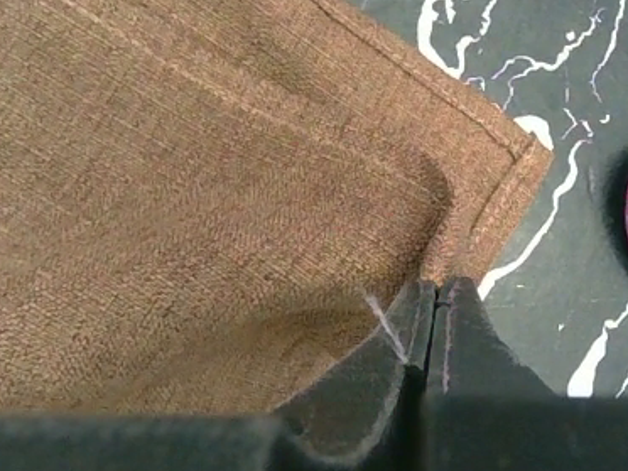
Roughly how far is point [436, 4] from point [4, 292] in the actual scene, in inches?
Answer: 5.1 inches
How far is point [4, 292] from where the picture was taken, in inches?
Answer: Somewhere near 7.3 inches.
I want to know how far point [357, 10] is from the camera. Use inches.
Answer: About 7.6 inches from the camera.
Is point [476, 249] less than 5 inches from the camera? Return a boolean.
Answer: false
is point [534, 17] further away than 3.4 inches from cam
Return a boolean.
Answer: true
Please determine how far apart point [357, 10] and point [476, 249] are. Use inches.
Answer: Looks like 2.8 inches.
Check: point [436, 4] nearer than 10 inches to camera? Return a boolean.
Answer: true
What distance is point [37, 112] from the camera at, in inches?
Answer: About 7.3 inches from the camera.
